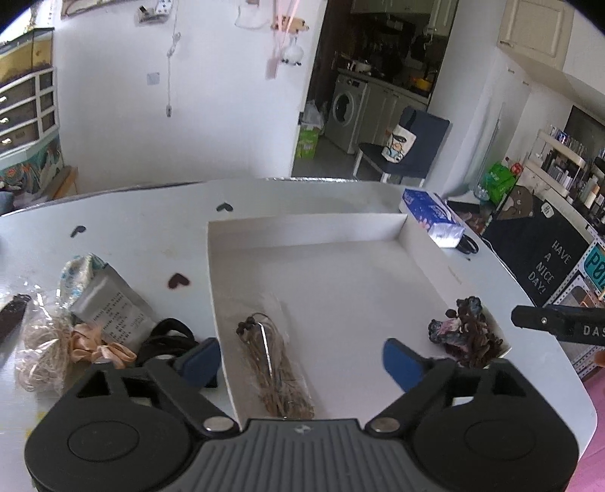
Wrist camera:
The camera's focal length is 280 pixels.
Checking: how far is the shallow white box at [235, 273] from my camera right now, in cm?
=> Roughly 35.0 cm from the viewpoint.
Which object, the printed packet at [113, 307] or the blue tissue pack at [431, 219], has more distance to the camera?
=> The blue tissue pack lies farther out.
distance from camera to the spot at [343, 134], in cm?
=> The spot at [343, 134] sits about 277.6 cm away.
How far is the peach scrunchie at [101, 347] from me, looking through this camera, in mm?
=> 211 mm, roughly.
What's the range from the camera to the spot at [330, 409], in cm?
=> The depth is 24.9 cm.
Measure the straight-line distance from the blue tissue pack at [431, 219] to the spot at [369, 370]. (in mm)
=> My estimate is 301 mm.
